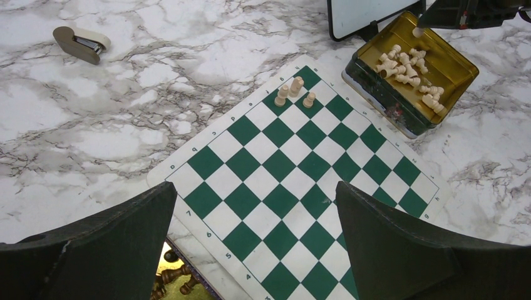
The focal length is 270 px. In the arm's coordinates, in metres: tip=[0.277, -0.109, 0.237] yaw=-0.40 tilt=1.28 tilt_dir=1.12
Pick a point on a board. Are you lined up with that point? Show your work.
Board: at (255, 173)
Where the gripper would land if it went straight down: (232, 234)
Offset right in the picture ~ 0.028 m
Offset up in the picture ~ 0.083 m
Picture right, in the arm's axes = (cos(yaw), sin(yaw)) = (cos(-0.40), sin(-0.40)) = (0.921, -0.389)
Picture up, in the arm's axes = (-sin(yaw), cos(yaw)) = (0.389, 0.921)
Move = offset right * picture right + offset up * picture up = 0.028 * (0.921, -0.389) + 0.083 * (0.389, 0.921) = (0.058, 0.066) m
New position = tip + move = (0.277, -0.109) + (0.058, 0.066) = (0.335, -0.043) m
Distance to move = sqrt(0.058**2 + 0.066**2) = 0.088 m
Lined up (within 0.02 m)? 0.088 >= 0.02, so no
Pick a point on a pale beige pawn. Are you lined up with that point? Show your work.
Pale beige pawn: at (282, 93)
Where the gripper would land if it went straight down: (232, 234)
Offset right in the picture ~ 0.062 m
Offset up in the picture ~ 0.199 m
Picture right, in the arm's axes = (cos(yaw), sin(yaw)) = (cos(-0.40), sin(-0.40)) = (0.921, -0.389)
Picture up, in the arm's axes = (-sin(yaw), cos(yaw)) = (0.389, 0.921)
Move = offset right * picture right + offset up * picture up = 0.062 * (0.921, -0.389) + 0.199 * (0.389, 0.921) = (0.135, 0.159) m
New position = tip + move = (0.277, -0.109) + (0.135, 0.159) = (0.412, 0.050) m
Distance to move = sqrt(0.135**2 + 0.159**2) = 0.209 m
Lined up (within 0.02 m)? 0.209 >= 0.02, so no
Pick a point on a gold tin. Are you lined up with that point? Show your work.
Gold tin: at (395, 98)
Where the gripper would land if it went straight down: (232, 234)
Offset right in the picture ~ 0.240 m
Offset up in the picture ~ 0.202 m
Picture right, in the arm's axes = (cos(yaw), sin(yaw)) = (cos(-0.40), sin(-0.40)) = (0.921, -0.389)
Picture up, in the arm's axes = (-sin(yaw), cos(yaw)) = (0.389, 0.921)
Move = offset right * picture right + offset up * picture up = 0.240 * (0.921, -0.389) + 0.202 * (0.389, 0.921) = (0.300, 0.093) m
New position = tip + move = (0.277, -0.109) + (0.300, 0.093) = (0.577, -0.016) m
Distance to move = sqrt(0.300**2 + 0.093**2) = 0.314 m
Lined up (within 0.02 m)? 0.314 >= 0.02, so no
